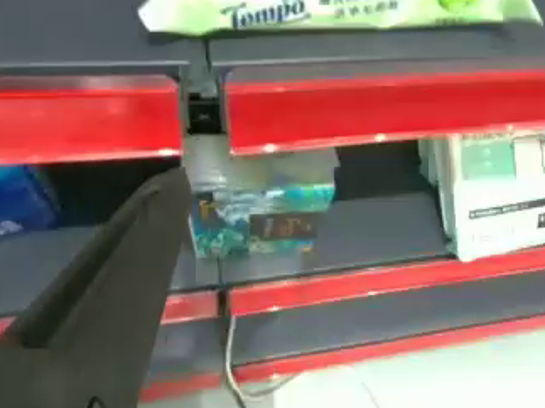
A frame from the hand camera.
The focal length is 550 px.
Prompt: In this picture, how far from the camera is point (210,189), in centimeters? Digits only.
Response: 49.3

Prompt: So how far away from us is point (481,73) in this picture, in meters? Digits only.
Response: 0.300

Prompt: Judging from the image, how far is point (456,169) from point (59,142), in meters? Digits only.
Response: 0.501

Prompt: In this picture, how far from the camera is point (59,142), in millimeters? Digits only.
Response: 282

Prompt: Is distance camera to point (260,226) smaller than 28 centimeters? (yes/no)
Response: No.

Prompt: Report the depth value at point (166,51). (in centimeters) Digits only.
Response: 27.7

